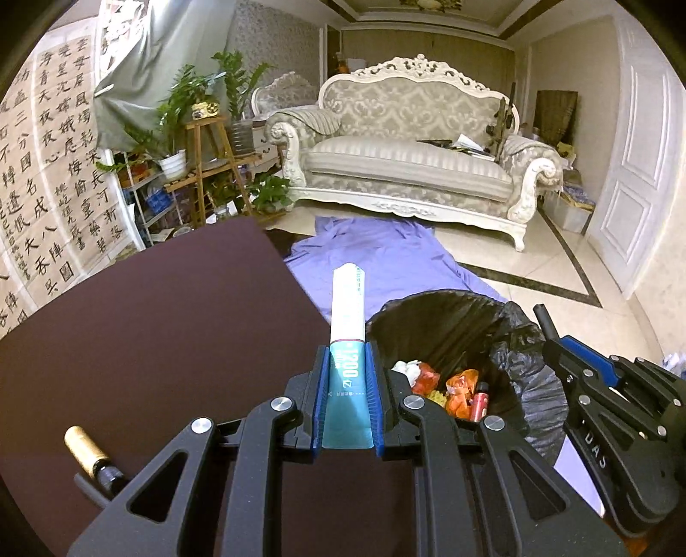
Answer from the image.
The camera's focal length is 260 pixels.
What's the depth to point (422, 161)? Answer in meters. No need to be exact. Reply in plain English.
Depth: 1.3 m.
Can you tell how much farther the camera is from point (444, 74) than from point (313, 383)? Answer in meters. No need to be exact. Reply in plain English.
I'd say 1.4 m.
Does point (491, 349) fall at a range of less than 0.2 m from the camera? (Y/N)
N
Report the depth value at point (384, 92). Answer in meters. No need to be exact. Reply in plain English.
Maybe 1.6 m.
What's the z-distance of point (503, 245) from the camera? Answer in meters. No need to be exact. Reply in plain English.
Close to 1.5 m.
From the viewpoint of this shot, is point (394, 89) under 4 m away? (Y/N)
Y
